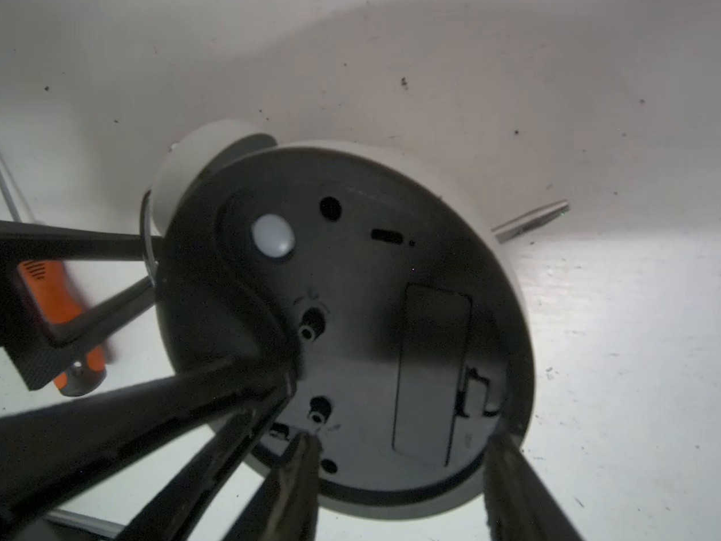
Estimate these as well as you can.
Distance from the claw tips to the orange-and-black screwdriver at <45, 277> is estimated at 22 cm.
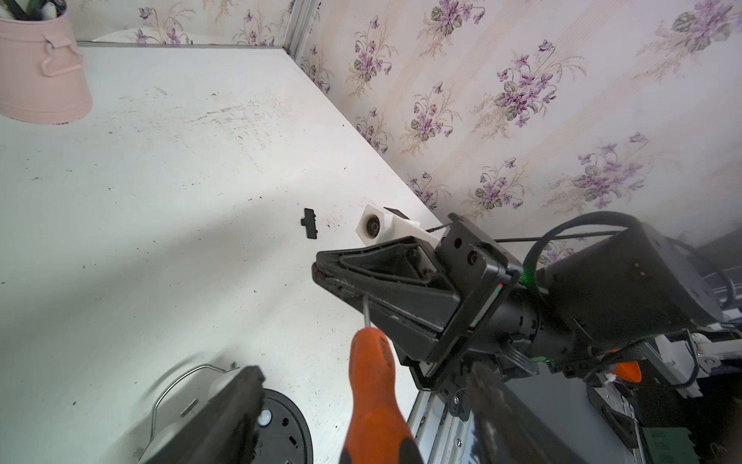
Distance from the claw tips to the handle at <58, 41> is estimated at 43 cm.
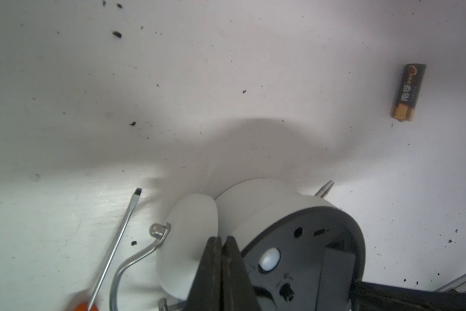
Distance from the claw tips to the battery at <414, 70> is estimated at 22 cm.
